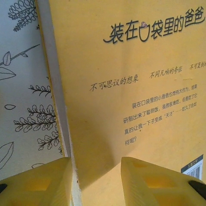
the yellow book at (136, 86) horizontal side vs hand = right
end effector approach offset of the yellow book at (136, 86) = 2cm
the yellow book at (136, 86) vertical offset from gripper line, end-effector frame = 4cm up
